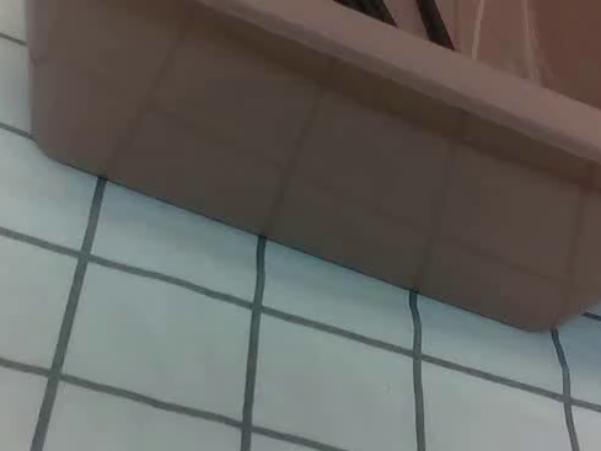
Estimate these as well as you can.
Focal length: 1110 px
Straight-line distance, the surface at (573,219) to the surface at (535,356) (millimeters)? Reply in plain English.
approx 61 mm
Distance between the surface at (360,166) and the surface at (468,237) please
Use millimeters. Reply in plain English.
~39 mm
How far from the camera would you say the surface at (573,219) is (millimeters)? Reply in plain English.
Estimated at 280 mm.
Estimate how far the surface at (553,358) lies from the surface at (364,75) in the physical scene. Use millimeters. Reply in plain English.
Close to 122 mm.
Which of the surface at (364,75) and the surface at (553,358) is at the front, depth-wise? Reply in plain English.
The surface at (364,75) is closer.
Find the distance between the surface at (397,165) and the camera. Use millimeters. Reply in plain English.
Around 276 mm.
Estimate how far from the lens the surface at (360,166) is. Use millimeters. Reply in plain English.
It's 279 mm away.
